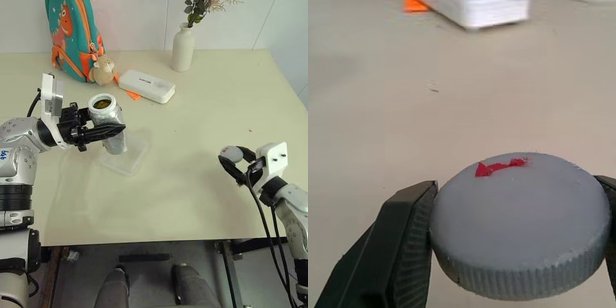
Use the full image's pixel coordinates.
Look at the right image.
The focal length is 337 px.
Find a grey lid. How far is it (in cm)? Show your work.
Pixel: (518, 220)
Opposite edges: (430, 226), (609, 226)
Span in the image = 609 - 430 = 179 px
Physical span ~ 4.3 cm
Depth = focal length * physical span / span in the image = 337 * 4.3 / 179 = 8.1 cm
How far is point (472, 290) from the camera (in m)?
0.074
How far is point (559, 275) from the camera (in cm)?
7.0
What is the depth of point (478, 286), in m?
0.073
